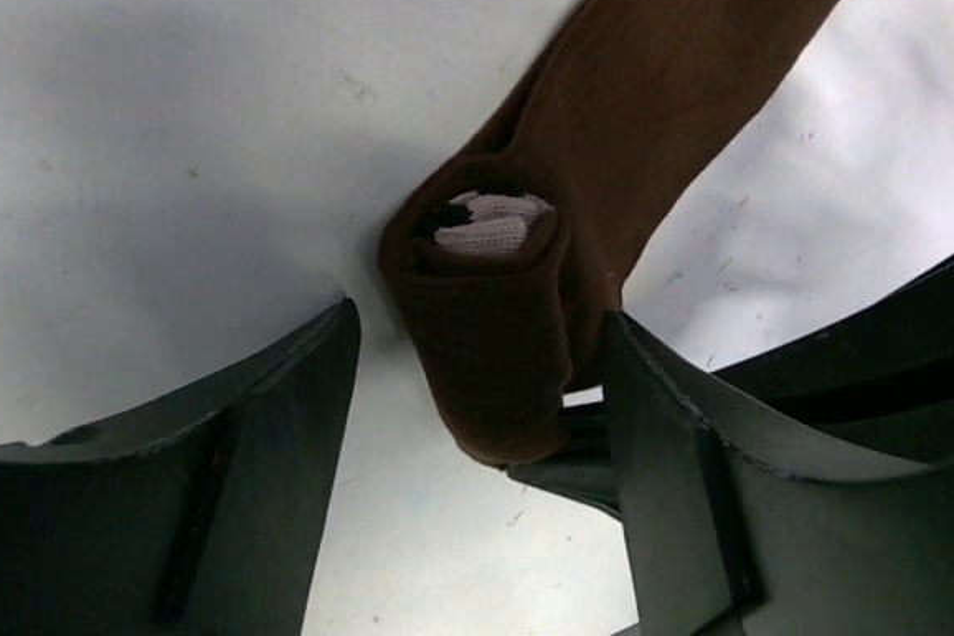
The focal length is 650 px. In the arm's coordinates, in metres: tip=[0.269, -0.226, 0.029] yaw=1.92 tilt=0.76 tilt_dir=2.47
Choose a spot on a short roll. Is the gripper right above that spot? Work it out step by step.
Short roll: pixel (482, 322)
Spot straight below the gripper: (477, 320)
Offset right in the image ≈ -0.001 m
Offset up in the image ≈ 0.003 m
Image right, in the arm's axes = (cos(yaw), sin(yaw)) = (cos(1.92), sin(1.92)) = (-0.342, 0.940)
Image up, in the arm's axes = (-sin(yaw), cos(yaw)) = (-0.940, -0.342)
Move = offset right × image right + offset up × image up = -0.001 × (-0.342, 0.940) + 0.003 × (-0.940, -0.342) = (-0.002, -0.002) m
New position = tip + move = (0.269, -0.226) + (-0.002, -0.002) = (0.267, -0.228) m
Distance to move = √((-0.002)² + (-0.002)²) = 0.003 m
Lined up (within 0.02 m)? 0.003 < 0.02, so yes
